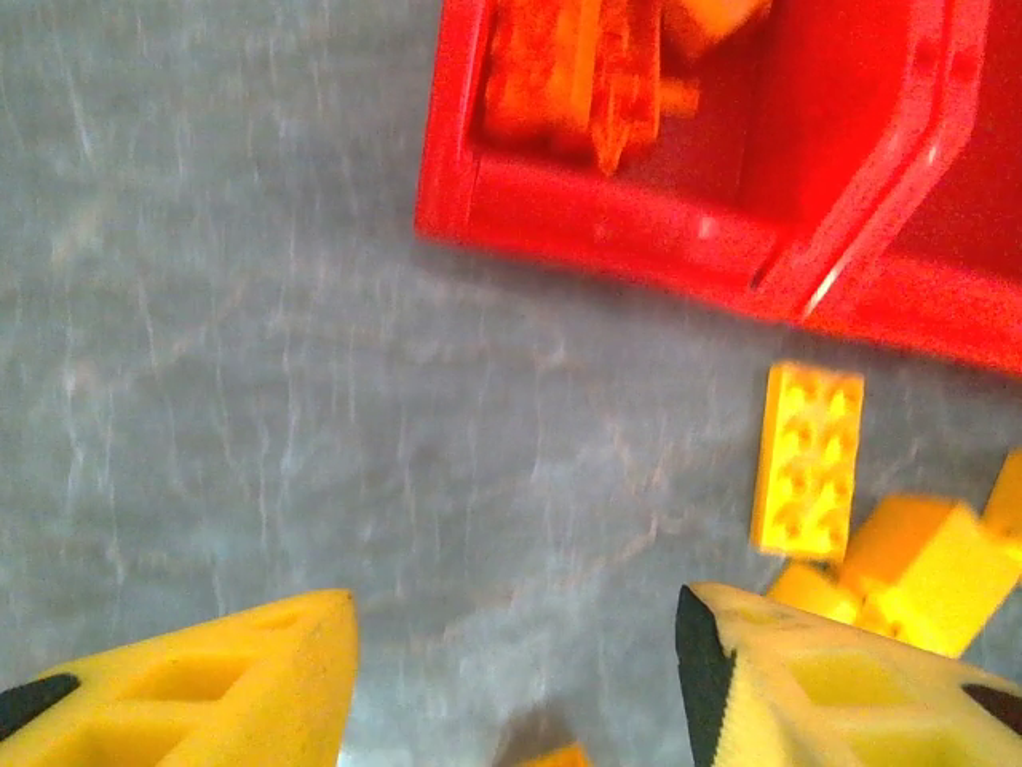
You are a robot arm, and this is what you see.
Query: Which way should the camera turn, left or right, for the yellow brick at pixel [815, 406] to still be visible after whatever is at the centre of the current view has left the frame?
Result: right
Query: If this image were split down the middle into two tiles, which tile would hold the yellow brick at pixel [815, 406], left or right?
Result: right
